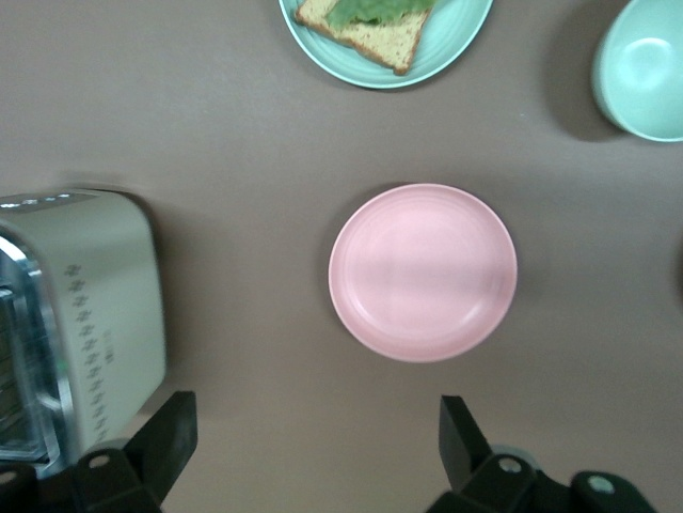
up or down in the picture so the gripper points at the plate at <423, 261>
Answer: Up
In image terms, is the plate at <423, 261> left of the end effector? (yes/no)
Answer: No
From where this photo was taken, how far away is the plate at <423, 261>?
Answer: 45.9 cm
